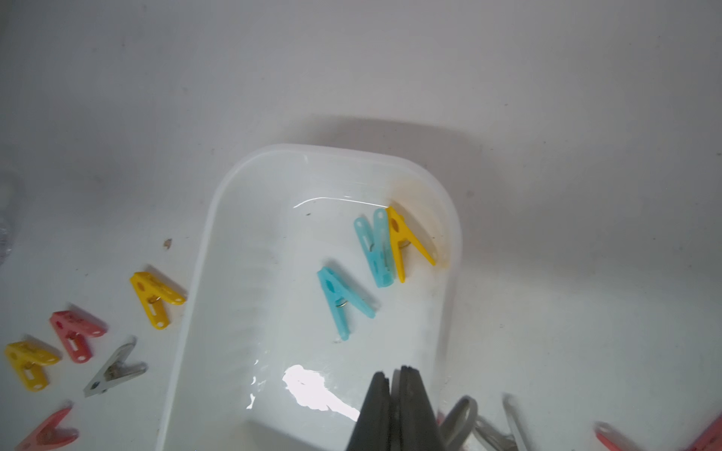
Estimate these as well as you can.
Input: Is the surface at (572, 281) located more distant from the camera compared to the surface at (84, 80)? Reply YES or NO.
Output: NO
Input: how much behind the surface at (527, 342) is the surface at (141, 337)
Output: 0.048 m
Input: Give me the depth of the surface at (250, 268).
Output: 0.196 m
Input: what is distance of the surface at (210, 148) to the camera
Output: 0.239 m
